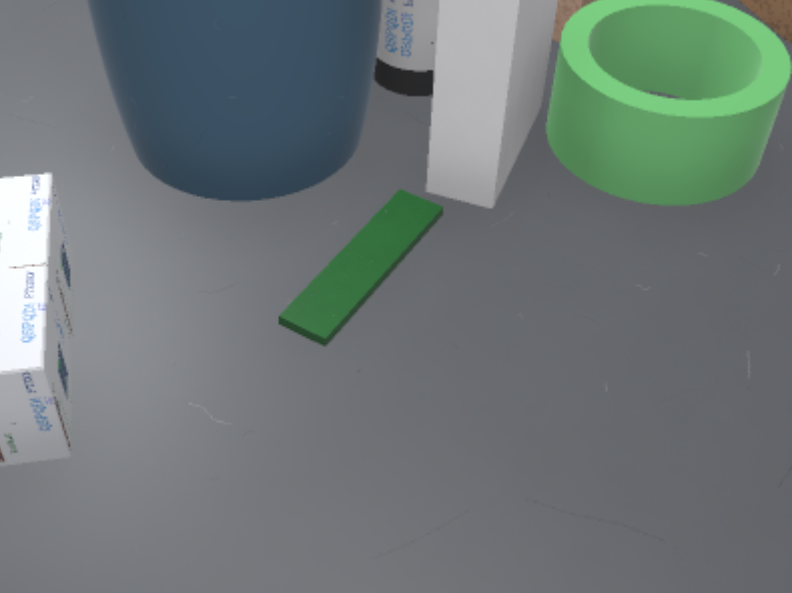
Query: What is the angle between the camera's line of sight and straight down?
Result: about 45 deg
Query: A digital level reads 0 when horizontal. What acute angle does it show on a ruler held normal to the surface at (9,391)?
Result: about 0 deg
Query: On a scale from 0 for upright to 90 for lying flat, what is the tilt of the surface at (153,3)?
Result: about 0 deg
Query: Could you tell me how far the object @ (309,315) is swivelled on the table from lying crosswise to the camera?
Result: about 59 deg
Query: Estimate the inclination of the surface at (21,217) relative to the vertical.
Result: about 90 deg
